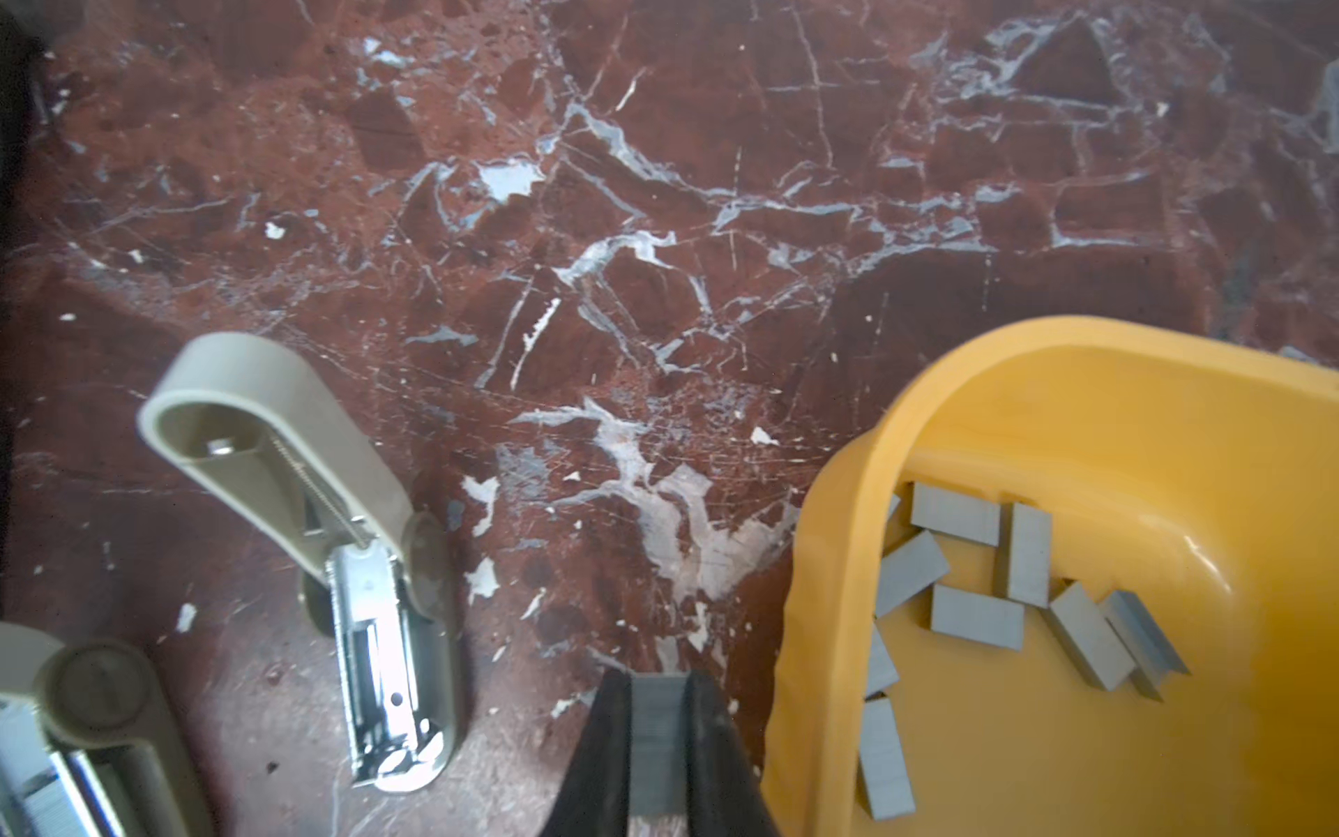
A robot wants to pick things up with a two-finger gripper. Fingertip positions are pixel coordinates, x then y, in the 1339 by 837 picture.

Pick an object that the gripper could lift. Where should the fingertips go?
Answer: [[148, 520], [482, 437]]

